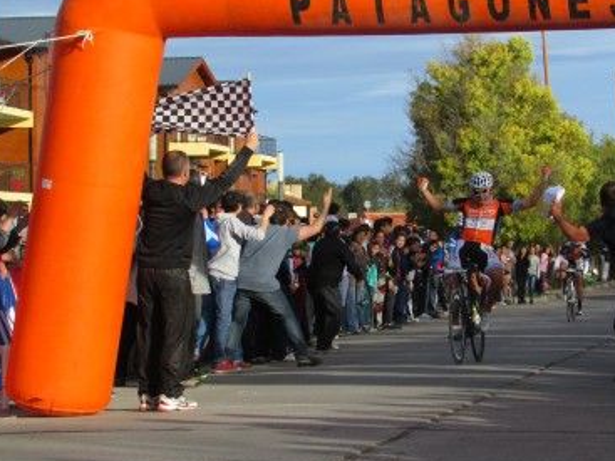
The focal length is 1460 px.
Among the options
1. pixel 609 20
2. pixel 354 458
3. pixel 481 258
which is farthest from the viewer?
pixel 481 258

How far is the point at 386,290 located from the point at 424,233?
8.28m

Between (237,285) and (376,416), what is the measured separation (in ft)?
21.0

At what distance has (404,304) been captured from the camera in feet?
101

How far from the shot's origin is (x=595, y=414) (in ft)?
33.6

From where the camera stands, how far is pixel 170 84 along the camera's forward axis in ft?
226

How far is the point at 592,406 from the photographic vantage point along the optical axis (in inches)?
428

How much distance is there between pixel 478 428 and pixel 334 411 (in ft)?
4.97

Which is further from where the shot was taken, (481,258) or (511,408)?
(481,258)

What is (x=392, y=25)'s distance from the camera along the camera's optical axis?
35.5 feet

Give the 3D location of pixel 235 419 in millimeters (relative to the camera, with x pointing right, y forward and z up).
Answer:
(-508, 10287, -1334)

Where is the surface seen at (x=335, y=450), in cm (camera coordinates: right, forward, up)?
(16, 840, -126)

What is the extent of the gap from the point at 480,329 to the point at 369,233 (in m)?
12.8

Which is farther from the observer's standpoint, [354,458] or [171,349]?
[171,349]

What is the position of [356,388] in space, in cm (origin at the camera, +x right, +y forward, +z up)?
(42, 1274, -137)

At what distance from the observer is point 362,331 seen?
26947 mm

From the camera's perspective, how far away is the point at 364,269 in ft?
86.5

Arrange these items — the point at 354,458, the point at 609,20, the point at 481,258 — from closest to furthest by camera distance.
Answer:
the point at 354,458, the point at 609,20, the point at 481,258

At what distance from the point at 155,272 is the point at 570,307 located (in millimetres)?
17762

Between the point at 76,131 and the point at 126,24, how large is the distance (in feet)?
2.85

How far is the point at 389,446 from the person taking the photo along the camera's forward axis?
335 inches

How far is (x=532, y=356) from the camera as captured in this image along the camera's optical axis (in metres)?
16.7

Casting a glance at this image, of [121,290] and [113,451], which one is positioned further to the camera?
[121,290]
